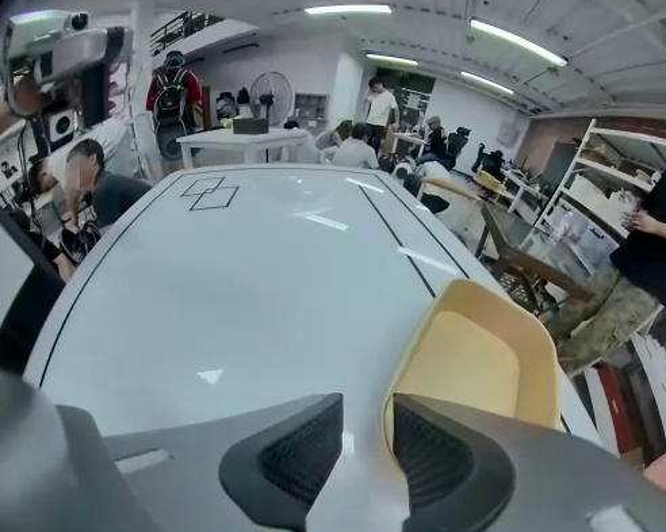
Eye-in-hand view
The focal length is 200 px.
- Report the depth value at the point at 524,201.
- 312.7 cm.
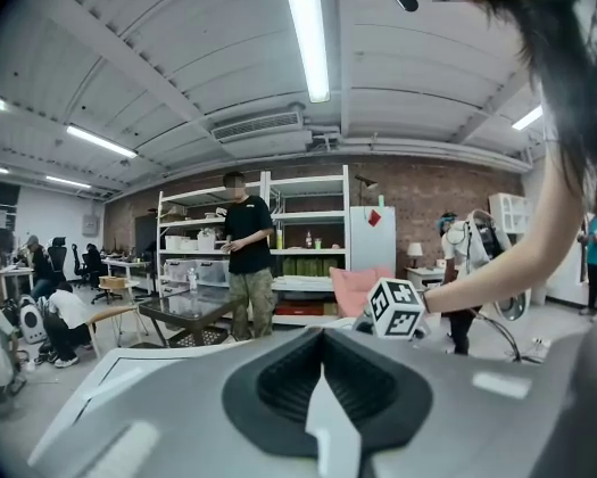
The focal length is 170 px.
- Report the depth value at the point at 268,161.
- 294.6 cm.
